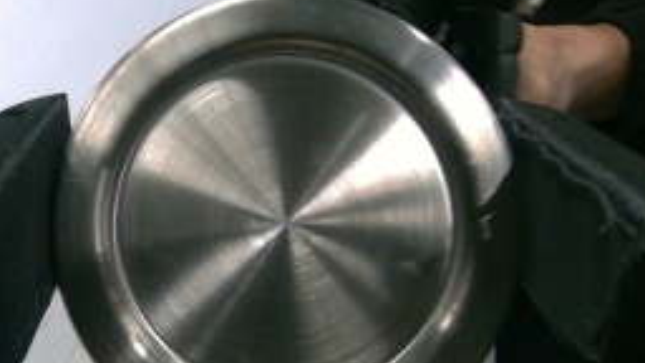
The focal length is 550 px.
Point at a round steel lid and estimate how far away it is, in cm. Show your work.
Location: (285, 270)
Endpoints: (59, 226), (500, 226)
Apparent size = 500 - 59 = 441 px
Physical size: about 7.2 cm
Depth = focal length * physical size / apparent size = 550 * 7.2 / 441 = 9.0 cm
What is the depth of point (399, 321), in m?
0.089
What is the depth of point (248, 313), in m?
0.089
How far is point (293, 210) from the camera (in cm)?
9.0
